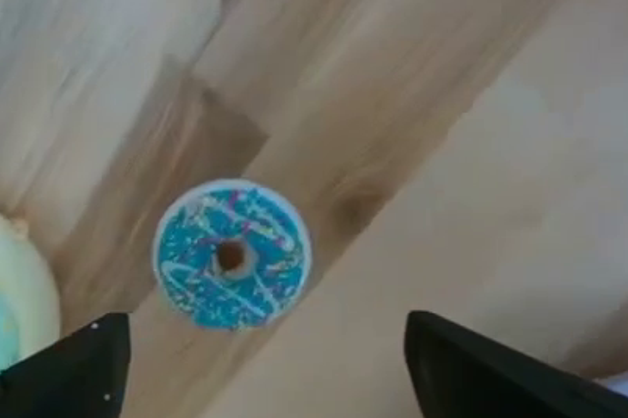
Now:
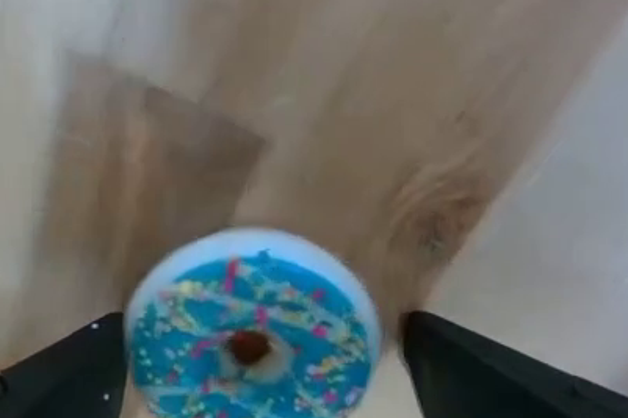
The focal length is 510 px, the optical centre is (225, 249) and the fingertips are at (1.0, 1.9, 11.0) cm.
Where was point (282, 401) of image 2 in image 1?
[246, 288]
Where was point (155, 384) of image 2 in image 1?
[173, 260]
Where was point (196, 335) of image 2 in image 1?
[206, 231]
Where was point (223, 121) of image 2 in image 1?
[244, 118]
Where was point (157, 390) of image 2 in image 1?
[173, 264]
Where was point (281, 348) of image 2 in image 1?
[250, 257]
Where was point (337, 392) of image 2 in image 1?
[281, 285]
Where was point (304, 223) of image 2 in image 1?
[280, 188]
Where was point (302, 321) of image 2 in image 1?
[269, 233]
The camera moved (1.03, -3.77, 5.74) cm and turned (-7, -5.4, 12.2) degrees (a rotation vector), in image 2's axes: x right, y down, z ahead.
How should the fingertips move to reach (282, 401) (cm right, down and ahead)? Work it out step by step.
Match in image 1: (246, 288)
Lens distortion: small
With the camera's turn undone = (246, 288) rotated by (7, 5.4, -12.2) degrees = (295, 216)
Parallax in y = 216 - 401 = -185 px
Pixels from centre = 216 - 249 = -33 px
Depth = (focal length × move down - pixels from centre × move ahead) / parallax = (510 × (-3.77) - (-33) × 5.74) / (-185) = (-1922.7 - (-189.42)) / (-185) = -1733.28 / (-185) = 9.4 cm
Right of the camera = (x - centre x) × depth / focal length = (282 - 225) × 9.4 / 510 = 1.1 cm
Down from the camera = (y - centre y) × depth / focal length = (401 - 249) × 9.4 / 510 = 2.8 cm
Offset = (right, down, depth) - fingertips = (1.1, 2.8, 9.4) - (1.0, 1.9, 11.0) = (0.1, 0.9, -1.6) cm
Would the fingertips close on that exact spot? yes
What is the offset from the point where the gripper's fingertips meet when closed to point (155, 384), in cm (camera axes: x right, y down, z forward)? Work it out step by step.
Match in image 1: (173, 260)
Lens distortion: small
With the camera's turn undone = (173, 260) rotated by (7, 5.4, -12.2) degrees = (218, 204)
Parallax in y = 204 - 384 = -180 px
Pixels from centre = 204 - 249 = -45 px
Depth = (focal length × move down - pixels from centre × move ahead) / parallax = (510 × (-3.77) - (-45) × 5.74) / (-180) = (-1922.7 - (-258.3)) / (-180) = -1664.4 / (-180) = 9.2 cm
Right of the camera = (x - centre x) × depth / focal length = (155 - 225) × 9.2 / 510 = -1.3 cm
Down from the camera = (y - centre y) × depth / focal length = (384 - 249) × 9.2 / 510 = 2.4 cm
Offset = (right, down, depth) - fingertips = (-1.3, 2.4, 9.2) - (1.0, 1.9, 11.0) = (-2.3, 0.5, -1.8) cm
Would the fingertips close on that exact spot? maybe
